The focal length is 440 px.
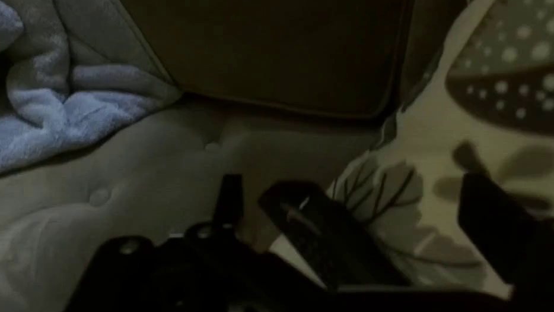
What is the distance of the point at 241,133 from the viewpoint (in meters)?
0.46

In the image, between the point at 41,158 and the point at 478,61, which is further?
the point at 41,158

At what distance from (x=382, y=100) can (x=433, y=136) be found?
0.775ft

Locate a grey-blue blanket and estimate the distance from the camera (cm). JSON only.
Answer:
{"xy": [9, 75], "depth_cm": 46.4}

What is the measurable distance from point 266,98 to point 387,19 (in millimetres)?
147

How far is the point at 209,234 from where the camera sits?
116 mm

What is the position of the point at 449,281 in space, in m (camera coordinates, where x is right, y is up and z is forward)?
(0.083, -0.060, 0.214)

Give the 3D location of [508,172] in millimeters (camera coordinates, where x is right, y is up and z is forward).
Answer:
(92, -7, 175)

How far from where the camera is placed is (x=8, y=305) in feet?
1.19

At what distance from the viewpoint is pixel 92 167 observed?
457 mm

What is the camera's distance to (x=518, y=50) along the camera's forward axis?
171 millimetres

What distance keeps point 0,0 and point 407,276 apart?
1.472 feet

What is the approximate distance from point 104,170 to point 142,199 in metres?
0.06

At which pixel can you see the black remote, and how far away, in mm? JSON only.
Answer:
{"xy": [336, 241], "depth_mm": 235}

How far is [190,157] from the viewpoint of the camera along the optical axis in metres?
0.45

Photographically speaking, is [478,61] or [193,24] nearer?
[478,61]

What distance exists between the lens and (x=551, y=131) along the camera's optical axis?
163mm

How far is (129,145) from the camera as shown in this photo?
0.47 metres
